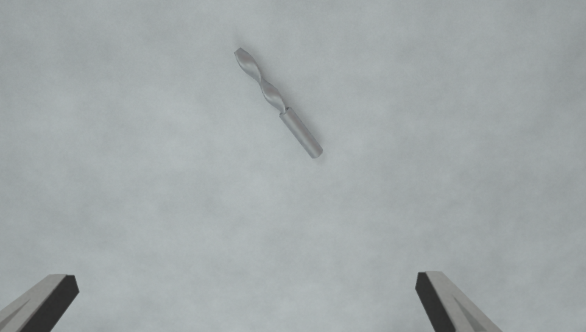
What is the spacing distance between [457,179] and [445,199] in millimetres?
22

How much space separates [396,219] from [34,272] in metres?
0.374

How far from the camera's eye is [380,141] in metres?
0.318

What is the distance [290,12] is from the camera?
27.5 cm

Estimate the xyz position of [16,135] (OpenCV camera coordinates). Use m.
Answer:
(-0.238, -0.026, 0.313)

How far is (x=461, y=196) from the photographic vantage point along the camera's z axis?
34.2 centimetres

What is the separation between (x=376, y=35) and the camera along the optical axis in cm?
28.2

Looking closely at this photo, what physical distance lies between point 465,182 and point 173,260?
0.984ft

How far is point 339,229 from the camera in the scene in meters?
0.356

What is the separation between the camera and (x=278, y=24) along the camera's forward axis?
27.8 centimetres

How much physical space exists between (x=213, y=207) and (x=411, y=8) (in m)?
0.243

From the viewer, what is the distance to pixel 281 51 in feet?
0.939

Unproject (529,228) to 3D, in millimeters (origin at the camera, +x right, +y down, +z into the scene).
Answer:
(241, 64, 358)

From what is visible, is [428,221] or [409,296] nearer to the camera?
[428,221]

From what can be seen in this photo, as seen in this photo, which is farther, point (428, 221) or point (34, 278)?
point (34, 278)

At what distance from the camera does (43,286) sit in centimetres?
9.6

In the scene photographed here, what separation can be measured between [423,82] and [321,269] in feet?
0.695

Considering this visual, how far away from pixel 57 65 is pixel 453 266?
1.360 feet

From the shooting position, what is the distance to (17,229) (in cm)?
35.2

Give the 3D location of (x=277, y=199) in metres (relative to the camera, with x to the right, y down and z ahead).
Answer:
(-0.014, 0.032, 0.342)
